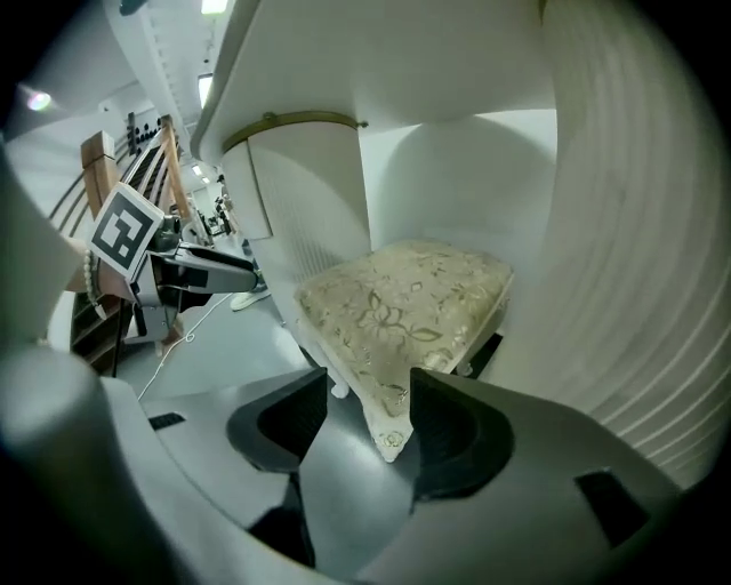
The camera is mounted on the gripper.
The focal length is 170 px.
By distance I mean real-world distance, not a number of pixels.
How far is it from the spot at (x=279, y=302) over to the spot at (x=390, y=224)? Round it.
Approx. 0.54 m
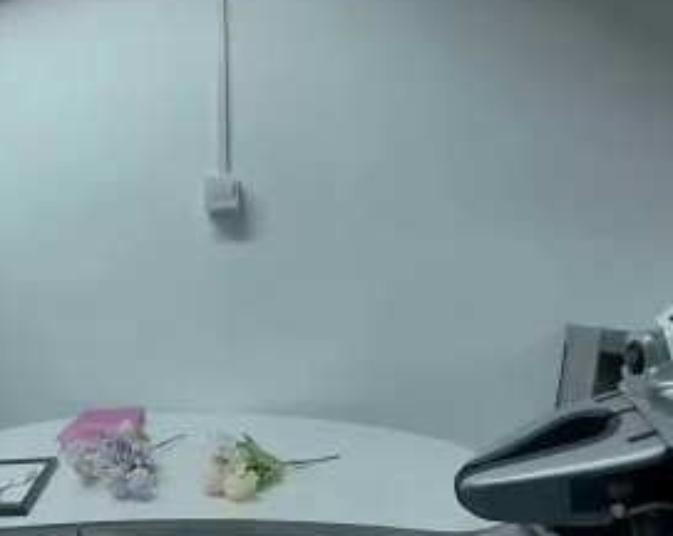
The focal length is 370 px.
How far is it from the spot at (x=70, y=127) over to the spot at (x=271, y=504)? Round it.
Approx. 1.12 m
